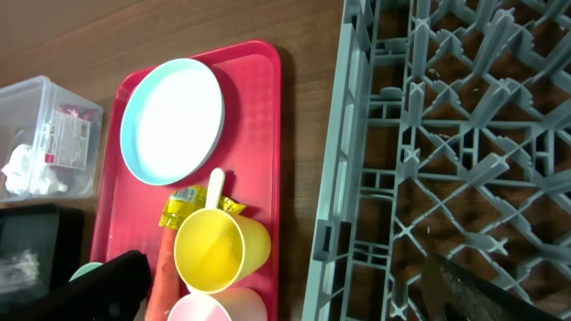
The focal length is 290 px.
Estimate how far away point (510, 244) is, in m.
0.24
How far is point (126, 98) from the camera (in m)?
0.48
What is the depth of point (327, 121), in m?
0.33
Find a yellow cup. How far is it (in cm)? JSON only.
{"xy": [223, 243], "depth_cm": 33.1}
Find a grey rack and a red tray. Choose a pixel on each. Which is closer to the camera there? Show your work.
Grey rack: pixel (524, 152), depth ≈ 23.1 cm
Red tray: pixel (244, 63), depth ≈ 39.5 cm
Depths: 23.1 < 39.5
Answer: grey rack
